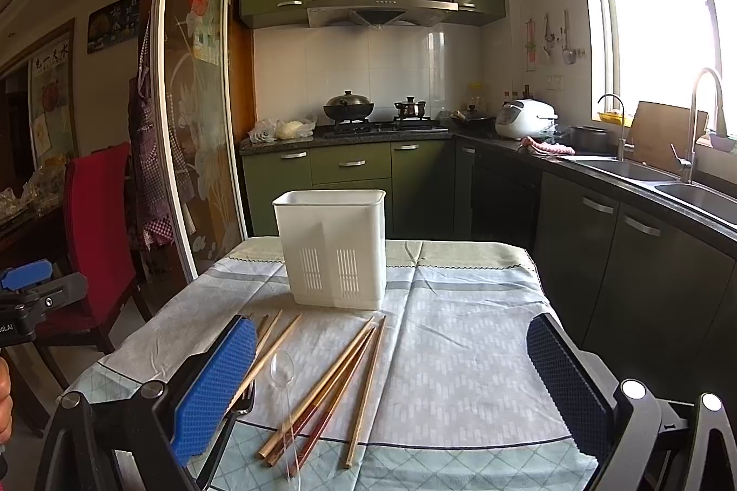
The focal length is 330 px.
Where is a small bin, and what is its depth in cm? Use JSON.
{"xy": [331, 231], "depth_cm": 41.6}
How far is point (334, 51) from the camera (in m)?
2.117
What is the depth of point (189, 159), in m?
1.094
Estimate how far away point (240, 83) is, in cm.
185.3
